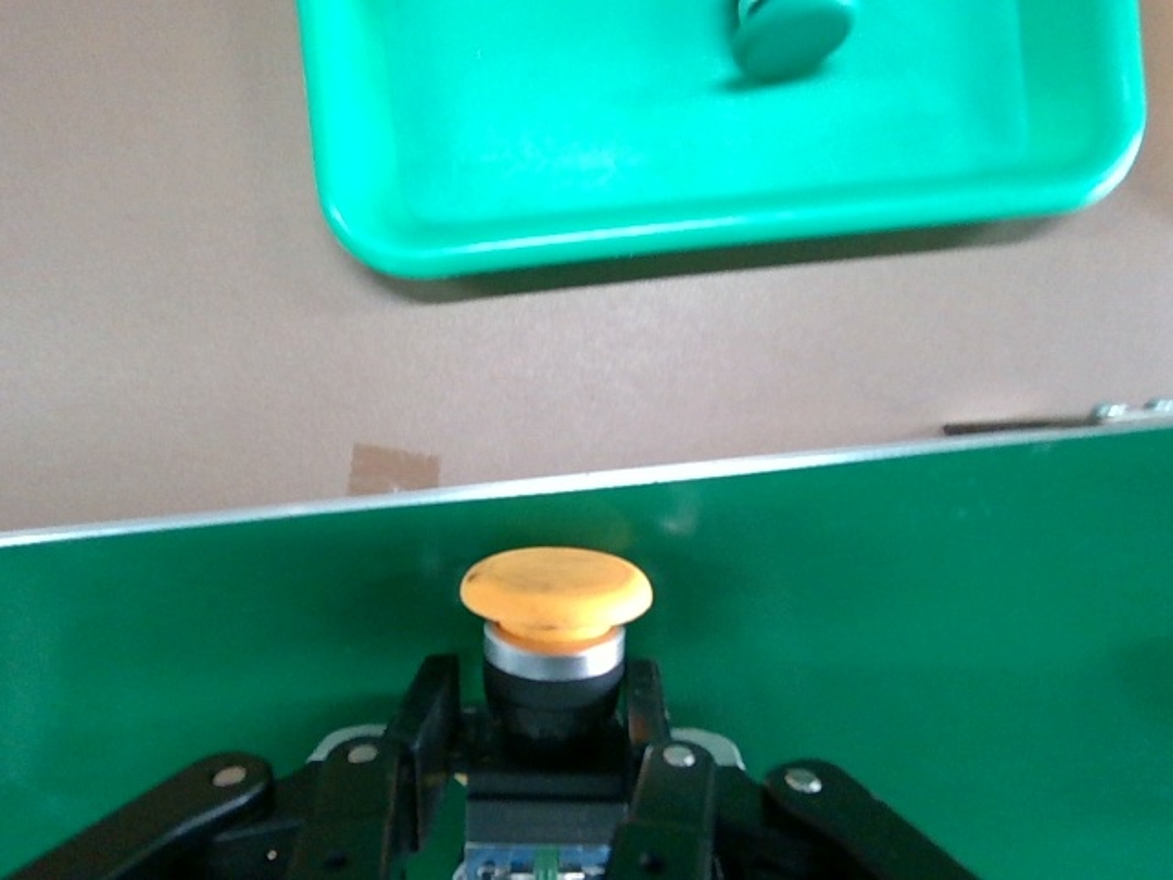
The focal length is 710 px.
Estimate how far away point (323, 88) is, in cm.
20.9
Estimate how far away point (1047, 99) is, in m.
0.23
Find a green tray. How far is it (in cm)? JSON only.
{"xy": [499, 132], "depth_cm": 23.5}
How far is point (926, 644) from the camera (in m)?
0.17
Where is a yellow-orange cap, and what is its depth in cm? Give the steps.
Location: (552, 600)
Opposite edges: (462, 599), (651, 599)
Size in the image = 651 - 462 = 189 px
Actual size ≈ 3.7 cm
Distance from the camera = focal length · actual size / size in the image = 710 · 3.7 / 189 = 13.9 cm
